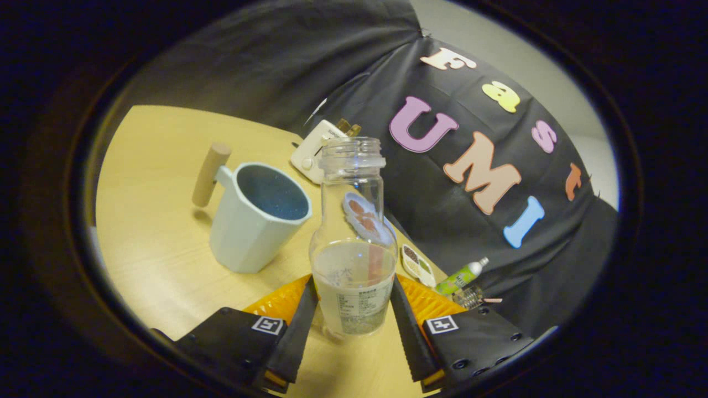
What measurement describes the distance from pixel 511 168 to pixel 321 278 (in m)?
0.993

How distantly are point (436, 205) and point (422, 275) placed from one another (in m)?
0.460

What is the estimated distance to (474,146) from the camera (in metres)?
0.709

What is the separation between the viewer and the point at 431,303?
9.3cm

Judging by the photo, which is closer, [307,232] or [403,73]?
[307,232]

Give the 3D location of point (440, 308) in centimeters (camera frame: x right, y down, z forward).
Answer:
(5.0, 7.2, 8.5)

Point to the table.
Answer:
(160, 243)

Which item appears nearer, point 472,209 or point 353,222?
point 353,222

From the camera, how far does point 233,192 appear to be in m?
0.126

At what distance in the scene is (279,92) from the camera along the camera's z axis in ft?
2.013

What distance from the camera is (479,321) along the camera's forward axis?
5.7cm

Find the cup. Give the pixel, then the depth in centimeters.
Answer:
(256, 216), 12.7 centimeters

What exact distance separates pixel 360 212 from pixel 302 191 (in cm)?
11.8

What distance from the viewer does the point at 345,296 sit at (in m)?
0.103

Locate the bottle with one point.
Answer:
[354,243]

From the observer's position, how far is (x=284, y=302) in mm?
95

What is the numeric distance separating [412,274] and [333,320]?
1.196 feet

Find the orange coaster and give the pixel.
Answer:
[426,301]

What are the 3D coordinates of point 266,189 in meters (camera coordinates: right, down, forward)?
(-0.113, -0.023, 0.201)

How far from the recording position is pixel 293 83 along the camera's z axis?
0.614 metres

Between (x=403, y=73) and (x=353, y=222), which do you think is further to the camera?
(x=403, y=73)
